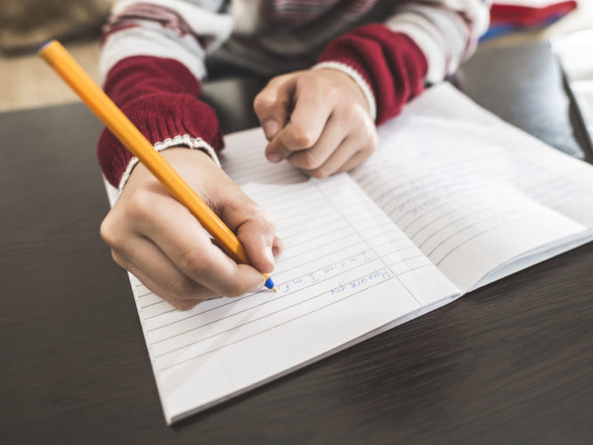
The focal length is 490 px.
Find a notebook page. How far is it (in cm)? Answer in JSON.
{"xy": [308, 303], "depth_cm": 26.4}
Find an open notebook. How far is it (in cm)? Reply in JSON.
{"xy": [380, 245], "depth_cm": 29.7}
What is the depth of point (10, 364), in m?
0.249
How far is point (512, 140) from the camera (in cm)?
39.9
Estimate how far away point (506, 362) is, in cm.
24.7
